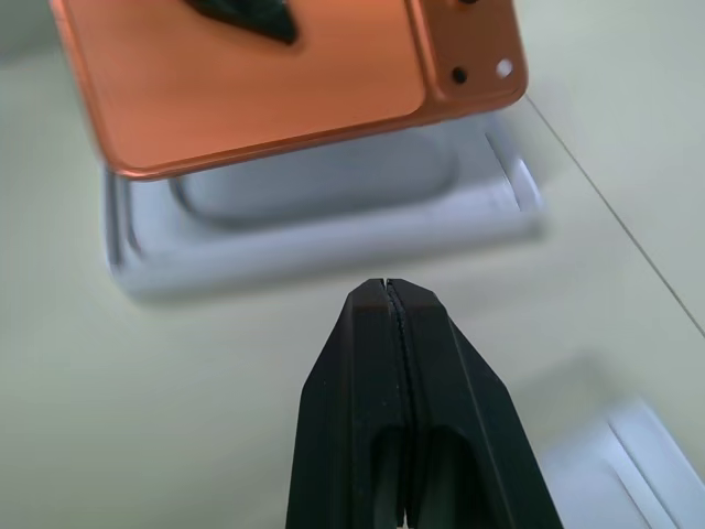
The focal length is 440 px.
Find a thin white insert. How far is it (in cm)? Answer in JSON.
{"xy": [329, 222], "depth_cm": 20.2}
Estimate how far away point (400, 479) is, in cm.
6.2
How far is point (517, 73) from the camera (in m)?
0.159
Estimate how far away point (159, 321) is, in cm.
17.3
